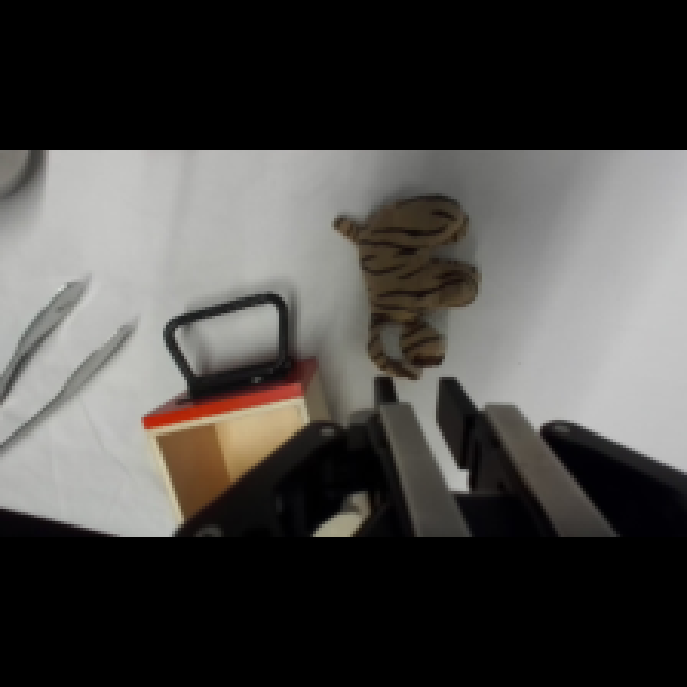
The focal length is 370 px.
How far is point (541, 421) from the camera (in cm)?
34.3
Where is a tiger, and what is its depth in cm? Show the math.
Location: (412, 277)
Opposite edges: (395, 199), (439, 362)
Apparent size = √((439 − 395)² + (362 − 199)²) = 169 px
Real size ≈ 11.8 cm
Depth = focal length × real size / apparent size = 370 × 11.8 / 169 = 25.8 cm
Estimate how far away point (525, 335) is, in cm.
32.4
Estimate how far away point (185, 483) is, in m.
0.295
